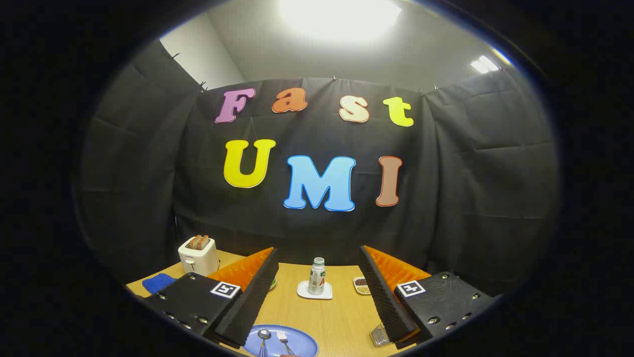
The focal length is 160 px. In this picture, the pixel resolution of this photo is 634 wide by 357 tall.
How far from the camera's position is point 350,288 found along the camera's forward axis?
1.724ft

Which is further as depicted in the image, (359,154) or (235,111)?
(235,111)

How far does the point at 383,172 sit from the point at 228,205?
0.877 m

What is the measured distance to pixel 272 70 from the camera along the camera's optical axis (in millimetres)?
1774

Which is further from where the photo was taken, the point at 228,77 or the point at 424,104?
the point at 228,77

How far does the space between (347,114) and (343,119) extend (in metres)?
0.055

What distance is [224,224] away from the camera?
0.815 metres

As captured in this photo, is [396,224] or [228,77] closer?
[396,224]

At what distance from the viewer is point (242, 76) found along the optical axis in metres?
1.855

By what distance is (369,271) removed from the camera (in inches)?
4.21

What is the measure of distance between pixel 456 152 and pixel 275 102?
45.23 inches

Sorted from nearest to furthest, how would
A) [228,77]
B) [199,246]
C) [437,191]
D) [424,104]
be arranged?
1. [199,246]
2. [437,191]
3. [424,104]
4. [228,77]

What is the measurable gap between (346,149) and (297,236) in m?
0.577

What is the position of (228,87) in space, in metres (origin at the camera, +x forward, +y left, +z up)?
(0.990, 0.723, 0.855)

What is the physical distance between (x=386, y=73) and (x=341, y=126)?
5.103 ft

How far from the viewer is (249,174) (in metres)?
0.855

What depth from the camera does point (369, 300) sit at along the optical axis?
0.418 meters

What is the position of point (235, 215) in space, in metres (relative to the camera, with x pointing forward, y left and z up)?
(0.819, 0.458, -0.235)

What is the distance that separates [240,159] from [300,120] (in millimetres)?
430

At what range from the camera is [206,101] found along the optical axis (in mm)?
980

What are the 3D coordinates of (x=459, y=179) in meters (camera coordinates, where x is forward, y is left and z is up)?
(0.608, -0.730, 0.003)

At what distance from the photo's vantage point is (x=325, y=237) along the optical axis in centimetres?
77.8

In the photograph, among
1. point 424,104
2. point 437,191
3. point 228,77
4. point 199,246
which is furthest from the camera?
point 228,77
